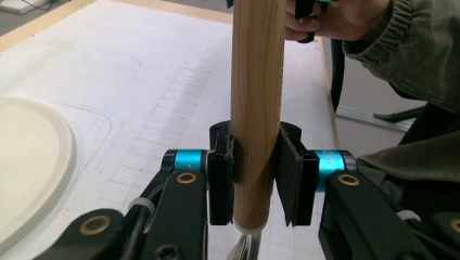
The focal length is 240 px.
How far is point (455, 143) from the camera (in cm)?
34.9
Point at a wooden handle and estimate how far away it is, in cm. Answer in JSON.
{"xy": [259, 14], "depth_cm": 8.0}
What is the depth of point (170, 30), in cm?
46.3
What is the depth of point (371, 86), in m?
1.627
